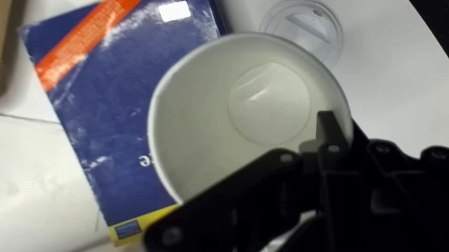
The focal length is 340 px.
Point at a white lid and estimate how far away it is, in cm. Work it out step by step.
Location: (299, 20)
Edges: (272, 7), (341, 44)
Span in pixels = sqrt((341 - 272)^2 + (44 - 7)^2) = 78 px
Real span ≈ 8.3 cm
Depth = focal length * real span / span in pixels = 340 * 8.3 / 78 = 36.2 cm
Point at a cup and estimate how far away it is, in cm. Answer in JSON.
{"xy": [241, 95], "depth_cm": 21.9}
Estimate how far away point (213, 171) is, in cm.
19.3
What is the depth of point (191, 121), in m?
0.191
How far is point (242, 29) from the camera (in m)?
0.360
